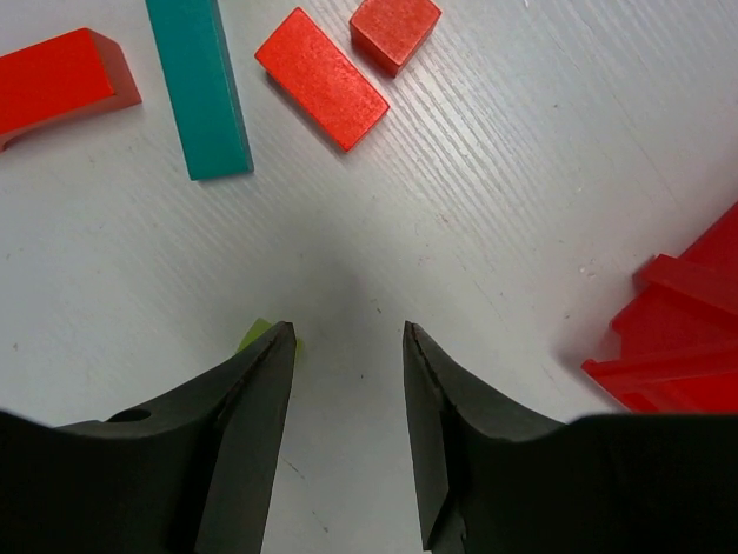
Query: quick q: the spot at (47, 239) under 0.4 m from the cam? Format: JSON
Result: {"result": true}
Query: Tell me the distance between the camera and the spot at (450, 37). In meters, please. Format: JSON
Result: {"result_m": 0.194}
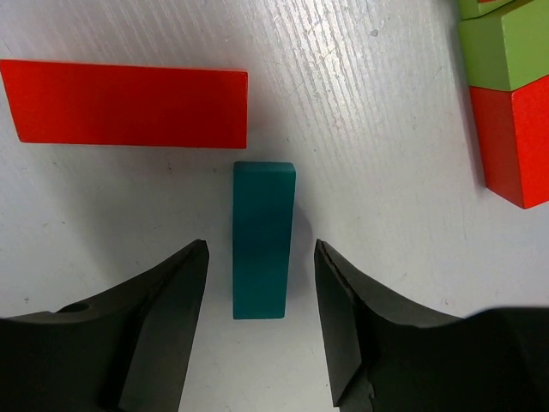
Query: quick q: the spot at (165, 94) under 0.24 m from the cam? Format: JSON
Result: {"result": true}
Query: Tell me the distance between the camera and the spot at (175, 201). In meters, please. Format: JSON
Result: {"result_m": 0.149}
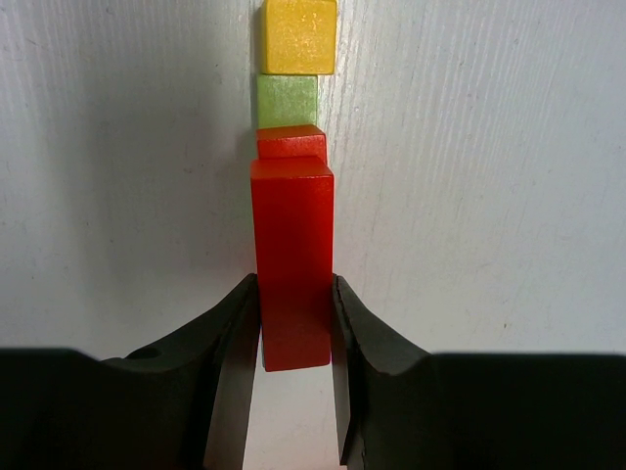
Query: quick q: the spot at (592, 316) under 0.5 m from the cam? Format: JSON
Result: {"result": true}
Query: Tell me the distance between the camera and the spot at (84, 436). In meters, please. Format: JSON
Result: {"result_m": 0.039}
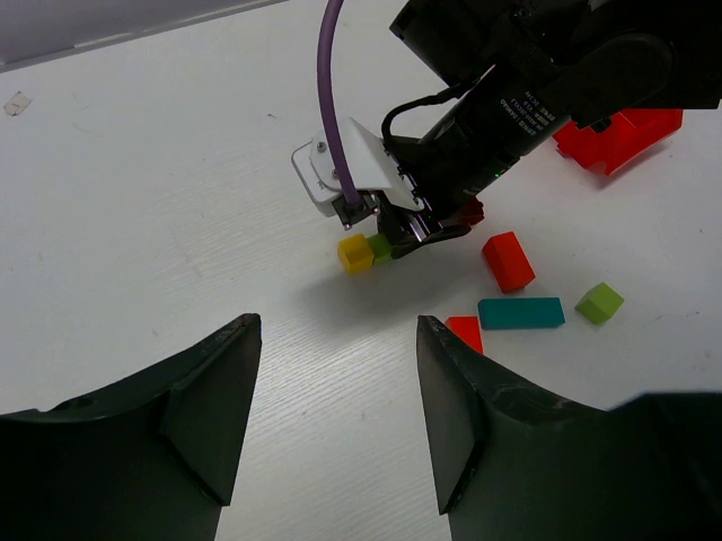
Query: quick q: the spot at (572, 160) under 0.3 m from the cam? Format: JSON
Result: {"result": false}
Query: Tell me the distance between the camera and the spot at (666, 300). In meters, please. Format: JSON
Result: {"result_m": 0.432}
